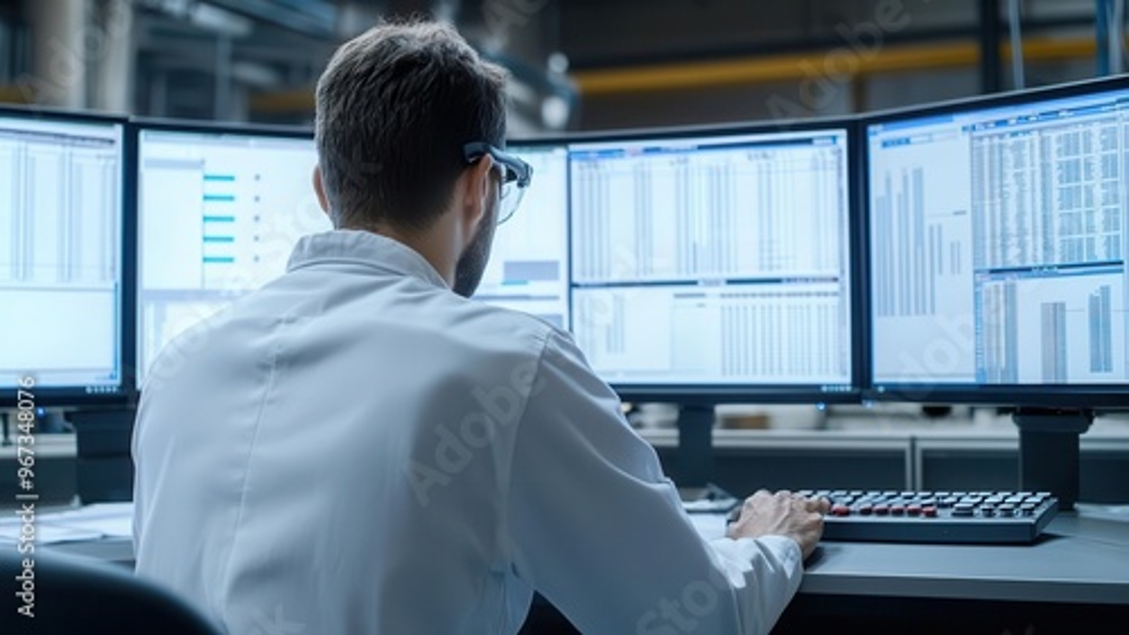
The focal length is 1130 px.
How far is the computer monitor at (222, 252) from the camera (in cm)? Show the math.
Edges: (139, 131), (139, 383)
Real size ≈ 33.9 cm
Apparent size = 383 - 131 = 252 px
Depth = focal length · real size / apparent size = 1130 · 33.9 / 252 = 152.0 cm
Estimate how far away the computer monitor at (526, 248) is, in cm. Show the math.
Edges: (524, 145), (524, 311)
Real size ≈ 23.1 cm
Apparent size = 311 - 145 = 166 px
Depth = focal length · real size / apparent size = 1130 · 23.1 / 166 = 157.2 cm
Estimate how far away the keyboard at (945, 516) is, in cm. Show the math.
Edges: (802, 493), (1056, 497)
Real size ≈ 25.6 cm
Apparent size = √((1056 - 802)² + (497 - 493)²) = 254 px
Depth = focal length · real size / apparent size = 1130 · 25.6 / 254 = 113.9 cm
